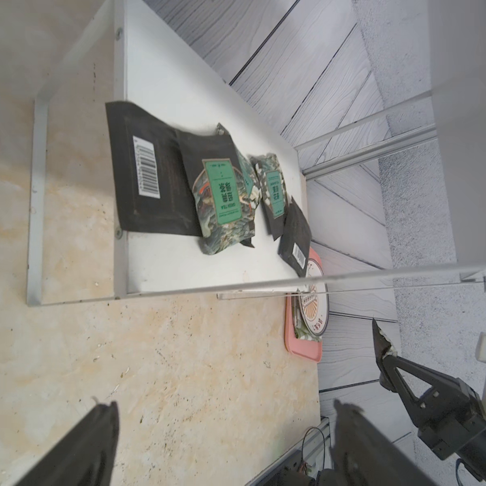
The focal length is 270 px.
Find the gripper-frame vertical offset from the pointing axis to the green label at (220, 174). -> Up 4.4 cm.
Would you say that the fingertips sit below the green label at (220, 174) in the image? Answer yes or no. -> Yes.
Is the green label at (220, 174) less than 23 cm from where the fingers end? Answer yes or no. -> Yes.
